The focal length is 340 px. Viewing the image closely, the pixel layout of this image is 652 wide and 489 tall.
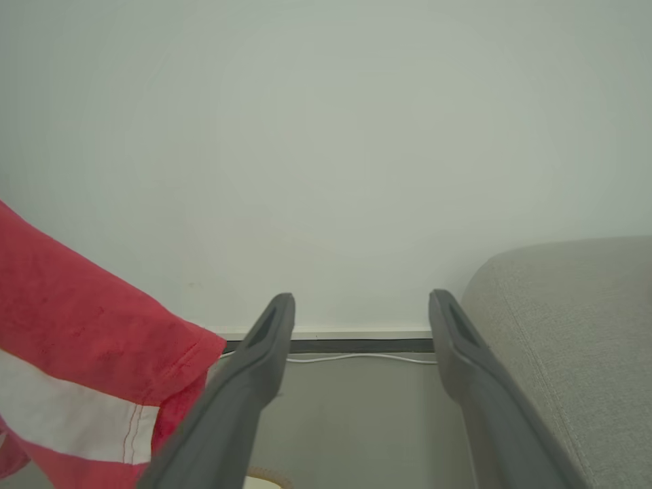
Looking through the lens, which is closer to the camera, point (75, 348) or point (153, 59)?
point (75, 348)

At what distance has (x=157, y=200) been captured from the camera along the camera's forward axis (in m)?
0.727

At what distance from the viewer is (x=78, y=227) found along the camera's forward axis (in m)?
0.794

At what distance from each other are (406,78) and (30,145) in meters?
0.744

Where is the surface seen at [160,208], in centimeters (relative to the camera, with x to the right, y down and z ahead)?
(-34.4, -7.4, 73.5)

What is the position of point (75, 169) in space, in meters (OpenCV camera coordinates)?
(-0.509, -0.151, 0.726)

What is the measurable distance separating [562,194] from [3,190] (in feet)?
3.747

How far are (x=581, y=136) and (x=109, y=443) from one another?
2.309 feet

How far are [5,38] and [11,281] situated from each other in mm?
712

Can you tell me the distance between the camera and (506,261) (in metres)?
0.456

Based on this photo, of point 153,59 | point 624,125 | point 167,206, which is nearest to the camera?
point 624,125

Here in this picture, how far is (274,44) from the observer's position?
21.95 inches

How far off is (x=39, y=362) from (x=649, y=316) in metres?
0.467

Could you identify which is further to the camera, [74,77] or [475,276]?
[74,77]

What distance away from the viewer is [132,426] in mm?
214

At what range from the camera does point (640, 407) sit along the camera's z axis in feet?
0.686

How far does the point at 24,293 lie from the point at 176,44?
540mm

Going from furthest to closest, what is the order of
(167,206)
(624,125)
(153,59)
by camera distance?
(167,206) > (153,59) > (624,125)

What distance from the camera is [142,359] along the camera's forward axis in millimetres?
219

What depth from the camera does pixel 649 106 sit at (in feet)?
1.571

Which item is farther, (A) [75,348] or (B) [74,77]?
(B) [74,77]

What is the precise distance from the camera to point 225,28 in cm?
56.2

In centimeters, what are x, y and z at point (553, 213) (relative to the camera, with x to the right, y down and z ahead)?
(41.9, -5.8, 58.6)
